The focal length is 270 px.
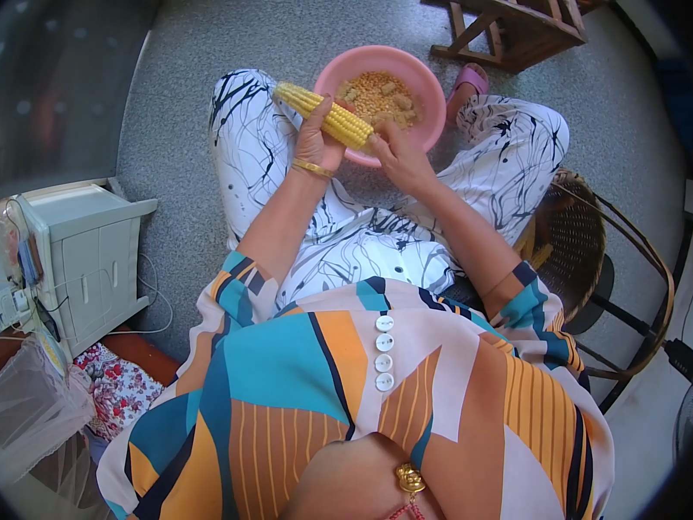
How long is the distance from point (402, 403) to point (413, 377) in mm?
19

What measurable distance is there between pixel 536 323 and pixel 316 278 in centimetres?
26.0

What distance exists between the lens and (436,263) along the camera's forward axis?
12.20 inches

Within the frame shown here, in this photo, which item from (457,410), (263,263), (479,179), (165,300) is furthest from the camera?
(165,300)

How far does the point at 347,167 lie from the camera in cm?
70.9

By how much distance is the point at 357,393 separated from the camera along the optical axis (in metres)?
0.160

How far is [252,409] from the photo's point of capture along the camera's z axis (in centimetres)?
15.3

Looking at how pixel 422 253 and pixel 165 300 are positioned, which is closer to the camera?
pixel 422 253

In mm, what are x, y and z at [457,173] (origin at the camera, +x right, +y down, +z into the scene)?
(167, -125, 357)

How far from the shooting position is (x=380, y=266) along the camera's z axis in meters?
0.288

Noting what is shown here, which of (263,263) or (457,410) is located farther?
(263,263)

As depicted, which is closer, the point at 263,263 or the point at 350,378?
the point at 350,378

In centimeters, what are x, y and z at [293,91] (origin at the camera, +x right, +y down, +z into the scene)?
(-6.8, -22.8, 30.4)

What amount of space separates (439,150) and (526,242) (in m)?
0.365

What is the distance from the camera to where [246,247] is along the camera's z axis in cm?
30.3

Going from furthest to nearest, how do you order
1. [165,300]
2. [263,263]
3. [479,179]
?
[165,300], [479,179], [263,263]

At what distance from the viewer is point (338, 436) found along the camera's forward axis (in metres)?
0.142

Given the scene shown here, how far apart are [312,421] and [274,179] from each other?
29.2 cm

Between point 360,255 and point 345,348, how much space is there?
137mm

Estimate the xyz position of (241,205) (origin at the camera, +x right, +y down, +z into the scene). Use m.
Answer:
(-0.137, -0.070, 0.325)

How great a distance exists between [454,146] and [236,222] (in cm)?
63.8

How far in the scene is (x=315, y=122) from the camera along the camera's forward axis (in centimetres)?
30.4

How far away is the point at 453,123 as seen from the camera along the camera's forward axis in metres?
0.637
